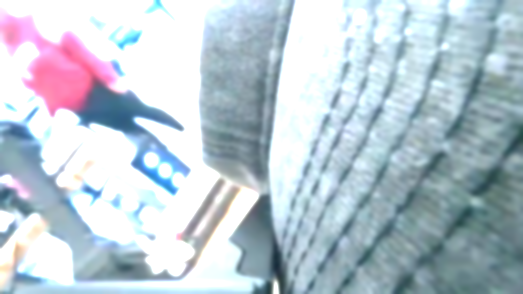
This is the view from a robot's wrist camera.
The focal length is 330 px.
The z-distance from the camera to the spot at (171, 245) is 60 centimeters.
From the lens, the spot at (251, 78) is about 12 centimeters away.
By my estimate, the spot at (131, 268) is 51 centimeters from the camera.
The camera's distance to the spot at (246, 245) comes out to 7 centimeters.
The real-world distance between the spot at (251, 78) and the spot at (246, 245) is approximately 7 centimeters.
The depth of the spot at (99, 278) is 48 centimeters.
